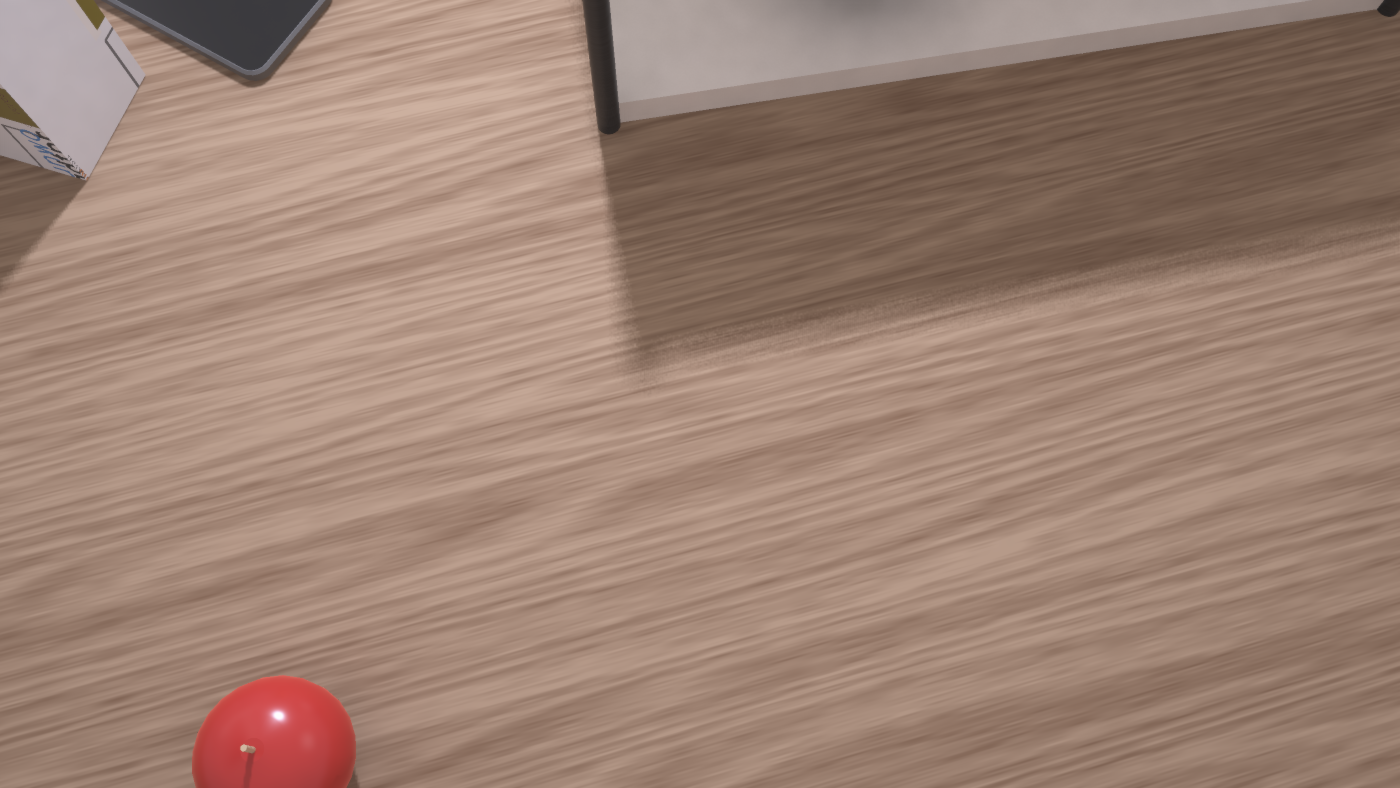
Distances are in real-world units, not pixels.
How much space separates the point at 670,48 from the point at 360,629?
0.329m

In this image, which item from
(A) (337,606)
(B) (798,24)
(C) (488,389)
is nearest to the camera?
(A) (337,606)

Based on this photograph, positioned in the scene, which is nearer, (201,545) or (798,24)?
(201,545)

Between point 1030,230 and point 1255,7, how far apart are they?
178 millimetres

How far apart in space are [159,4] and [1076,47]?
49.1 cm

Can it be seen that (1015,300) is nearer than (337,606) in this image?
No

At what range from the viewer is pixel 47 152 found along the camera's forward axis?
2.008 ft

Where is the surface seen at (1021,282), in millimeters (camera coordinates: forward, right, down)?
(618, 161, -56)

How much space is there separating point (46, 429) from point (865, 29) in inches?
17.82

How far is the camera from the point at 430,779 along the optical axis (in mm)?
533

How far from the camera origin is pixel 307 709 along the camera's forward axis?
49.4cm

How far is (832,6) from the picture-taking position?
0.653m

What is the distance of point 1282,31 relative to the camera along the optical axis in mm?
672

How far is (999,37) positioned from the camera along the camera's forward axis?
2.125 feet

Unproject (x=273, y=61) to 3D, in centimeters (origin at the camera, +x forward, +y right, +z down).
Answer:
(65.1, -22.5, -17.5)

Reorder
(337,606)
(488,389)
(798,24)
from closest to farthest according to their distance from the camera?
(337,606) → (488,389) → (798,24)

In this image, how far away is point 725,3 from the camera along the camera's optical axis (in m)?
0.653

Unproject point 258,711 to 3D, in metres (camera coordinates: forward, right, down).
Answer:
(0.488, -0.174, 0.125)

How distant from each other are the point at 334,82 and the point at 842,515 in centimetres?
35.1

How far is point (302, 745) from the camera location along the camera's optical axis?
48.5 centimetres

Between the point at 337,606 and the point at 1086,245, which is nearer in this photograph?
the point at 337,606

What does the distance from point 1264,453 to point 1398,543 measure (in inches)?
2.78

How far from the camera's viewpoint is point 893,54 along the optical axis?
0.643 metres
